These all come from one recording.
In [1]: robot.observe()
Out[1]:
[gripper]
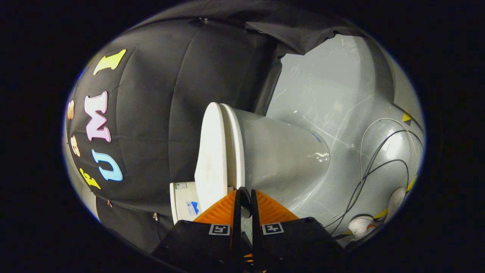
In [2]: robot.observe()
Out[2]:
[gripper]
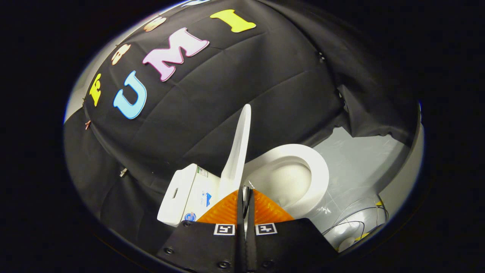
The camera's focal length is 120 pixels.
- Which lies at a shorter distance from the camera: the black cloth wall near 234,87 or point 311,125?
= black cloth wall near 234,87
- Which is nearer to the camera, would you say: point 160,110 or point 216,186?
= point 216,186
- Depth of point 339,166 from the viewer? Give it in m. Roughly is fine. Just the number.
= 0.57
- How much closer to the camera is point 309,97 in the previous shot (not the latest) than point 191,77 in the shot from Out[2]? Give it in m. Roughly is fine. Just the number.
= 0.11
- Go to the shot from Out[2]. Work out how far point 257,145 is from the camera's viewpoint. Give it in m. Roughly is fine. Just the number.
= 0.80
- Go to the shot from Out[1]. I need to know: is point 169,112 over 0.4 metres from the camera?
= yes
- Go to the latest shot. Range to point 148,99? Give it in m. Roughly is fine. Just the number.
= 0.55
